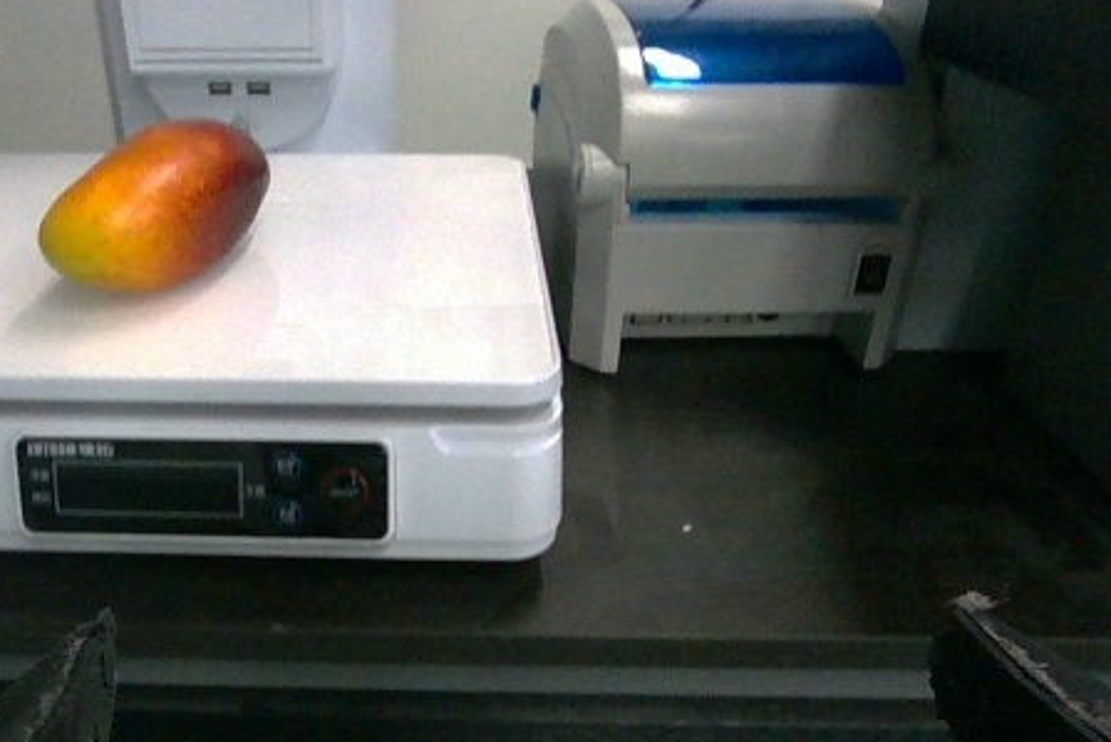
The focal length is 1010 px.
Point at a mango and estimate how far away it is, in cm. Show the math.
Pixel: (172, 197)
Edge pixels: (109, 151), (207, 267)
Apparent size = √((207 − 109)² + (267 − 151)²) = 152 px
Real size ≈ 5.8 cm
Depth = focal length × real size ÷ apparent size = 1010 × 5.8 ÷ 152 = 38.5 cm
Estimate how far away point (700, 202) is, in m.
0.49
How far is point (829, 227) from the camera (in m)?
0.49
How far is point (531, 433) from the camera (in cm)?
35.5
